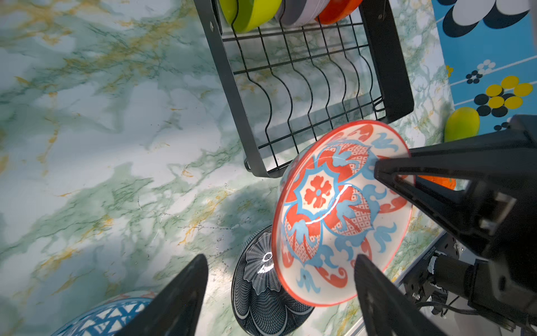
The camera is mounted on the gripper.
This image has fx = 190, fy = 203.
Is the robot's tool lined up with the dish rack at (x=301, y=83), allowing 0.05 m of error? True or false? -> False.
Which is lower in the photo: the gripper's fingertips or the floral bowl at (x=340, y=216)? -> The gripper's fingertips.
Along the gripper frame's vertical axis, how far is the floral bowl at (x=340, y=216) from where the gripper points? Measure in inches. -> 1.4 in down.
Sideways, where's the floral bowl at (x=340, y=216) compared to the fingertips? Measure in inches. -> 2.3 in right.
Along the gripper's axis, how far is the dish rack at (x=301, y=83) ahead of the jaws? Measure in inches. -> Approx. 9.9 in.
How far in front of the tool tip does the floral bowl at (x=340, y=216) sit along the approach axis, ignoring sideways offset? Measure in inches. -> Approx. 2.7 in.
